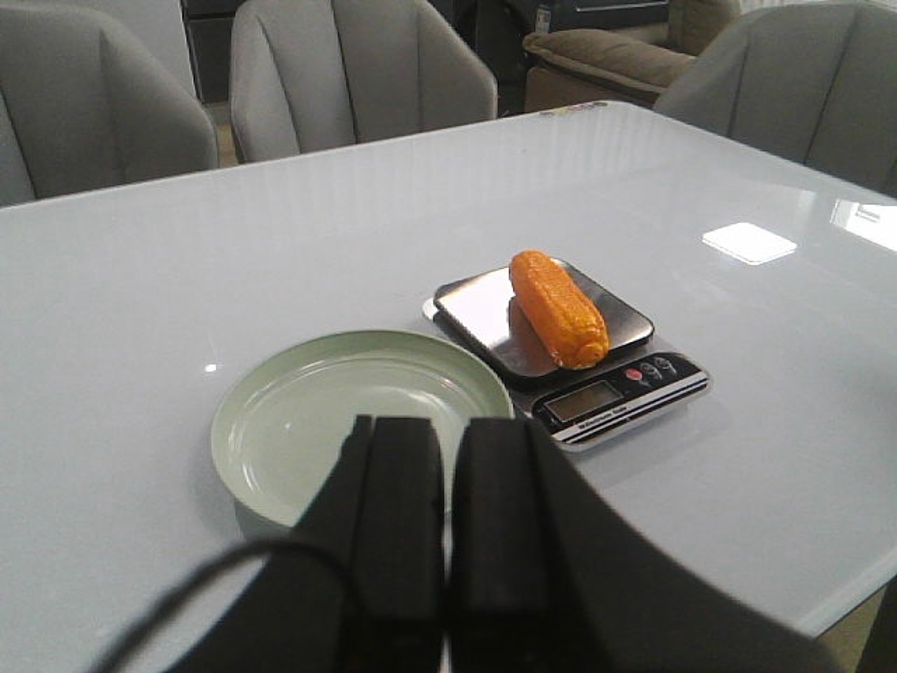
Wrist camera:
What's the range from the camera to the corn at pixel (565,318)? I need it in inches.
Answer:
About 18.6 inches from the camera.
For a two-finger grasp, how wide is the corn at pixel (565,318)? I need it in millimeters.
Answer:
44 millimeters wide.
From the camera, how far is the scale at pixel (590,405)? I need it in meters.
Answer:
Its depth is about 0.475 meters.
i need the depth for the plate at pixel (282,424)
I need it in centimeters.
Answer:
Its depth is about 47.7 centimeters.
